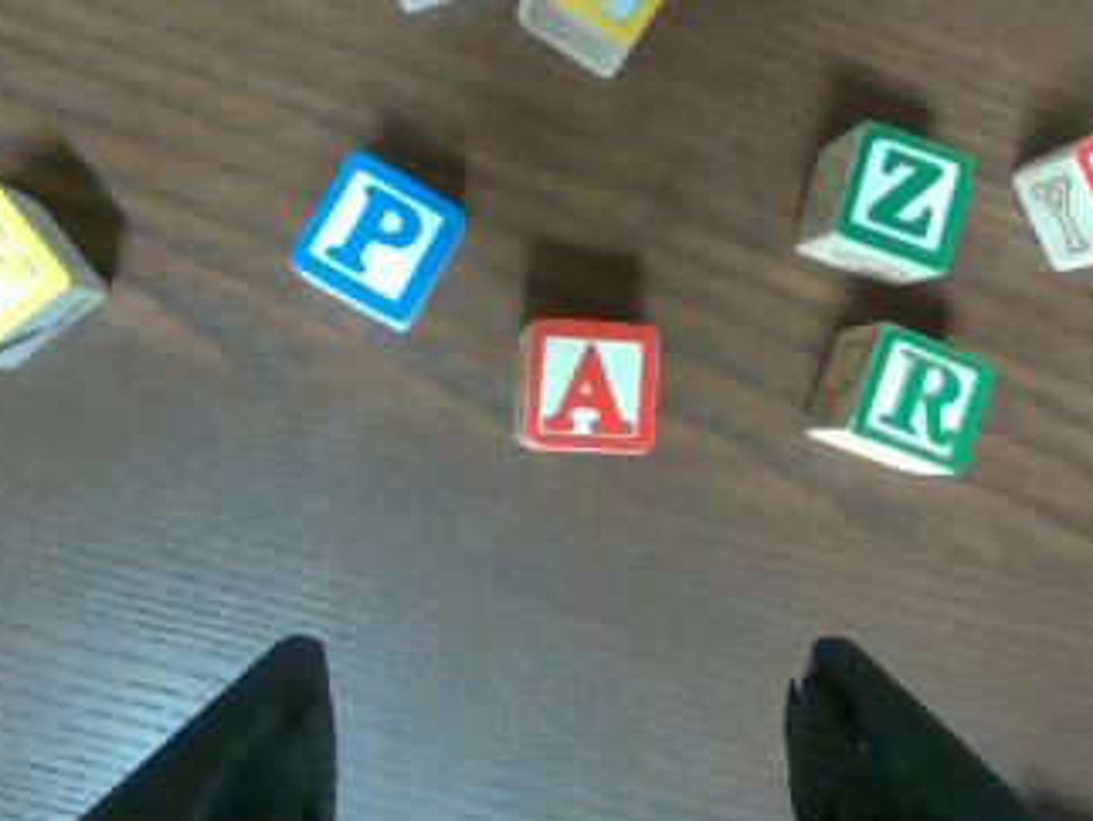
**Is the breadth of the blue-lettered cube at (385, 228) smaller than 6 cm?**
yes

